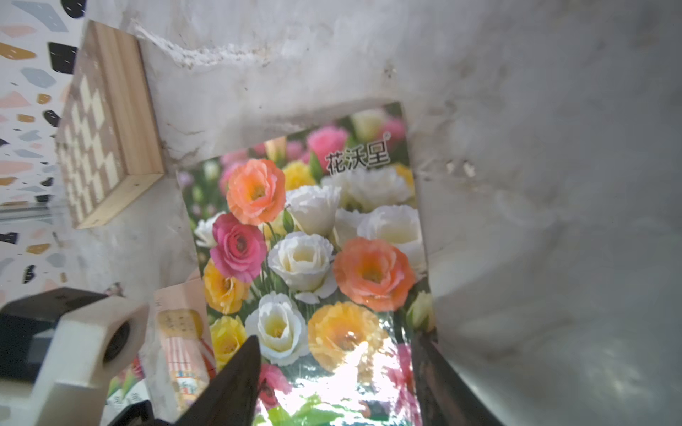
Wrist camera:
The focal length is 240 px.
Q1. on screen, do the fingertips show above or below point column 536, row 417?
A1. above

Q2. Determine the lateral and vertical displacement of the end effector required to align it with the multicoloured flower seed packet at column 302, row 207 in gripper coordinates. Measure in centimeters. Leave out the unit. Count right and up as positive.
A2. -1.6, 4.1

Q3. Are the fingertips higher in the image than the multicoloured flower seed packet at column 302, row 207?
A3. no

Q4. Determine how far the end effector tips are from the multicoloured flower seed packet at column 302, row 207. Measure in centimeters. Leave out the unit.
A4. 5.6

